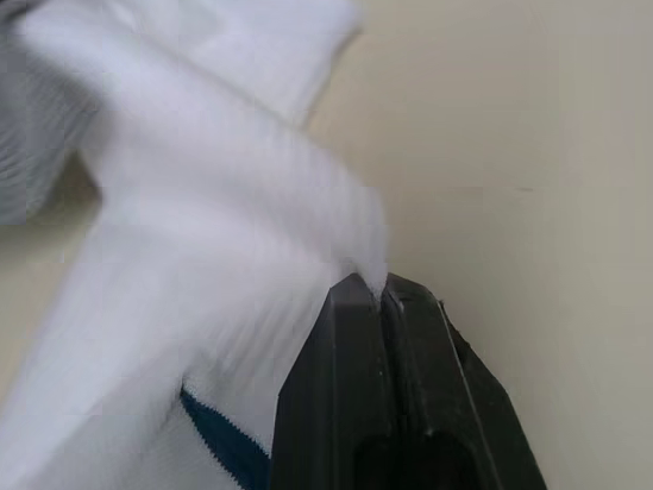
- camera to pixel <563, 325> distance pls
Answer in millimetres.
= 97
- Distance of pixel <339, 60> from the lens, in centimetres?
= 13.3
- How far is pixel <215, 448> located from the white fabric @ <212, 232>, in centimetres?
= 4.4
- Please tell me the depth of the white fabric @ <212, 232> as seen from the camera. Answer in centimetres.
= 10.2
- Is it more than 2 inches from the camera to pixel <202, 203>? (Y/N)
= Y.
